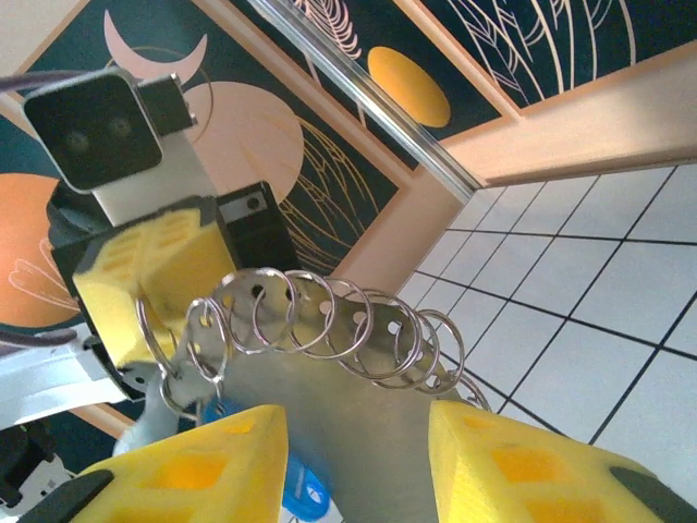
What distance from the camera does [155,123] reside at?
0.627 ft

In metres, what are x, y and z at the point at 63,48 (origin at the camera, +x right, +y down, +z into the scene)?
(-0.467, -0.357, 0.700)

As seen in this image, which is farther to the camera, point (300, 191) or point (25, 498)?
point (300, 191)

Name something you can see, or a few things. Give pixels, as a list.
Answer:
- blue key [307, 500]
- keyring [383, 377]

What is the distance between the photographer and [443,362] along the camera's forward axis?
551 millimetres

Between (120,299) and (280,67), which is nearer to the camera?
(120,299)

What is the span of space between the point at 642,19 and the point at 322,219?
0.567 m

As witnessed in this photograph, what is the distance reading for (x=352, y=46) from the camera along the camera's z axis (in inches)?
29.07

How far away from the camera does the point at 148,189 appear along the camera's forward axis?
0.200 m

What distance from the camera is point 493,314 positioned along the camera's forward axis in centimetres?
53.2

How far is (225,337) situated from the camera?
0.121 m

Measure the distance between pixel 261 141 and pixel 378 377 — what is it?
29.10 inches

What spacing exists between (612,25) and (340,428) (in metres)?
0.453

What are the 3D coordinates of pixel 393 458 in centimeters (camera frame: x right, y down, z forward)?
(1.3, 5.5, 12.3)

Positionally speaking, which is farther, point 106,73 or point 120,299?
point 106,73

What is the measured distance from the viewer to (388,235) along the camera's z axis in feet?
2.837

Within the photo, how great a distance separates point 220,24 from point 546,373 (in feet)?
2.474

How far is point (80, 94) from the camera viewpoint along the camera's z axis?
0.552 ft
